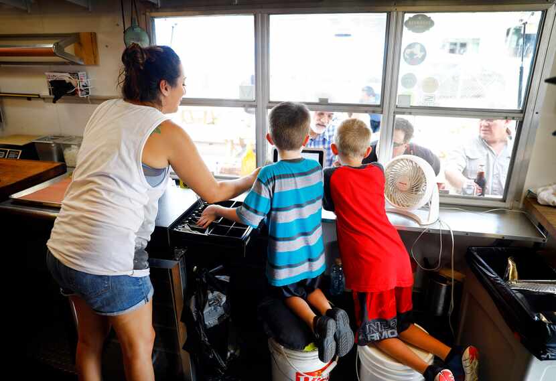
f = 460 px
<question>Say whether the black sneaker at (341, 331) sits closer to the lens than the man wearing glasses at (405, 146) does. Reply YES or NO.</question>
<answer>YES.</answer>
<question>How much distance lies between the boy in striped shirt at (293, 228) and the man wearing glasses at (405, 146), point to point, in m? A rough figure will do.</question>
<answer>Approx. 1.11 m.</answer>
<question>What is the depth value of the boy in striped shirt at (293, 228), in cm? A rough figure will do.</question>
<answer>Approx. 190 cm.</answer>
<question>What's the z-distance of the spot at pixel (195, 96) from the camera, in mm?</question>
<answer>Approx. 2856 mm.</answer>
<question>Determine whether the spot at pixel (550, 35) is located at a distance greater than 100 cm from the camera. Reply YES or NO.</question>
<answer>YES.</answer>
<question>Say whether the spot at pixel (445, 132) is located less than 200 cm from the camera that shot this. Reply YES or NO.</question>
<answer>NO.</answer>
